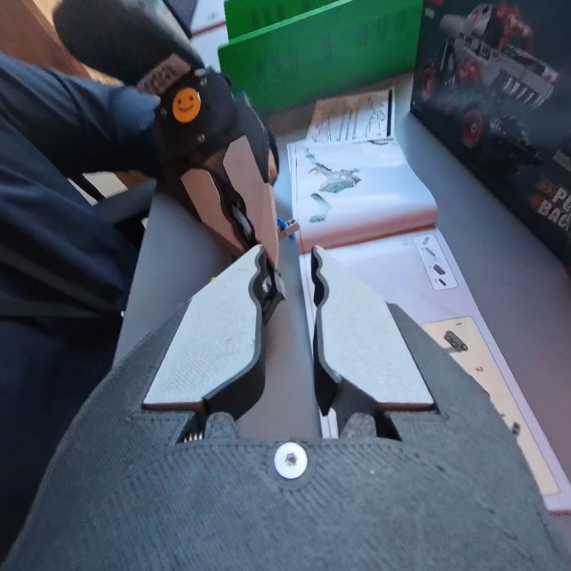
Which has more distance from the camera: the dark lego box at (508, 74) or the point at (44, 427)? the point at (44, 427)
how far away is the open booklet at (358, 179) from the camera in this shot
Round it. about 29 cm
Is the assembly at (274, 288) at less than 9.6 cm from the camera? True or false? false
